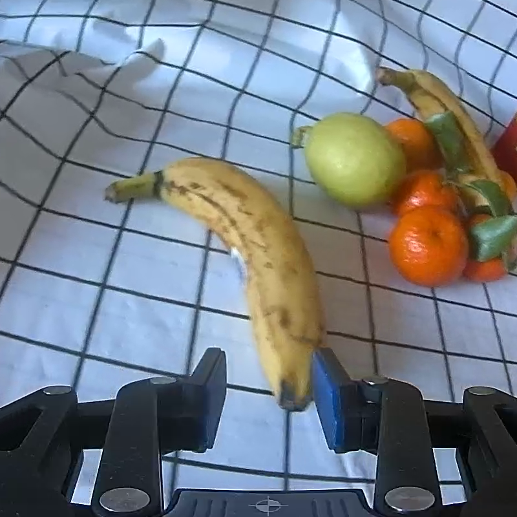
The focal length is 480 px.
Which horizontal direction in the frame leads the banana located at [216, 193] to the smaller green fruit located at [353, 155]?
right
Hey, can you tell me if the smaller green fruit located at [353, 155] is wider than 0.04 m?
yes
